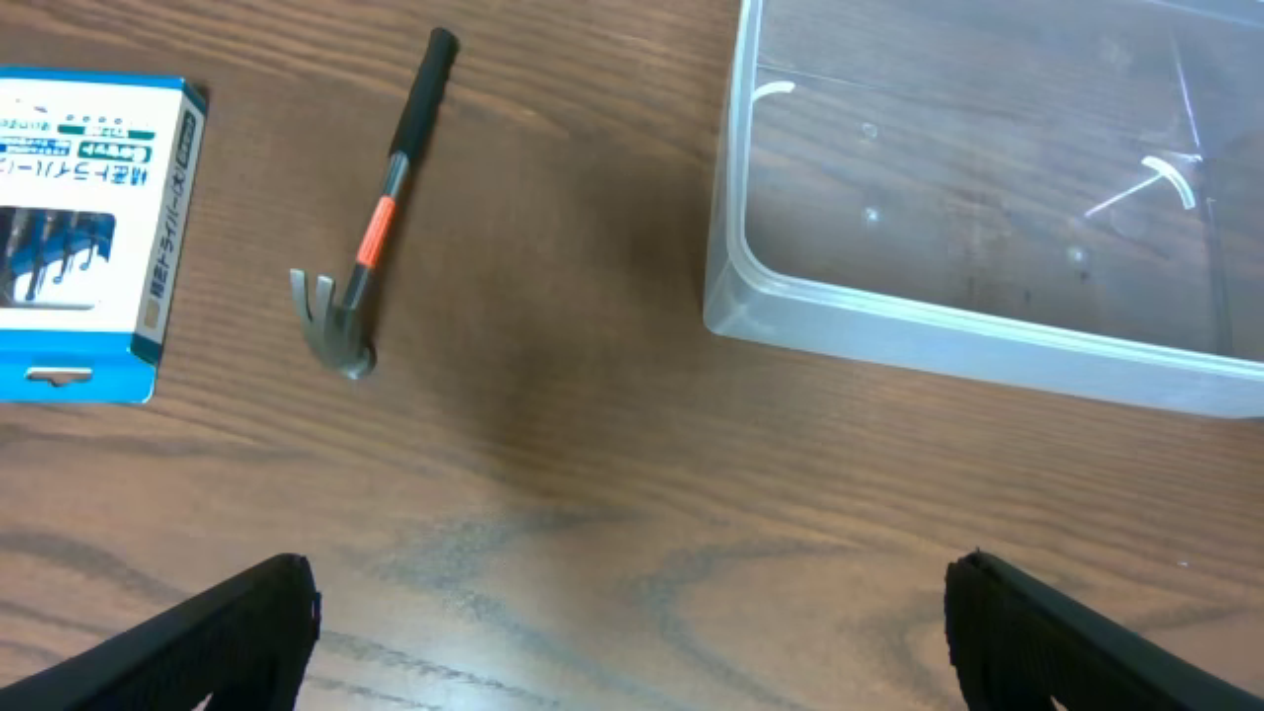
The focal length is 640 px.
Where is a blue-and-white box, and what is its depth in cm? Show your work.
Position in the image: (99, 129)
Edge pixels: (102, 74), (102, 401)
Apparent size = 401 - 74 = 327 px
Actual size ≈ 15.0 cm
Distance = focal length × actual size / apparent size = 640 × 15.0 / 327 = 29.4 cm
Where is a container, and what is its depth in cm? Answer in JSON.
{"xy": [990, 210], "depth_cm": 35.3}
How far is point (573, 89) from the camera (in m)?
0.343
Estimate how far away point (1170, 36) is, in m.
0.402
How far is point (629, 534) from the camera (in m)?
0.288
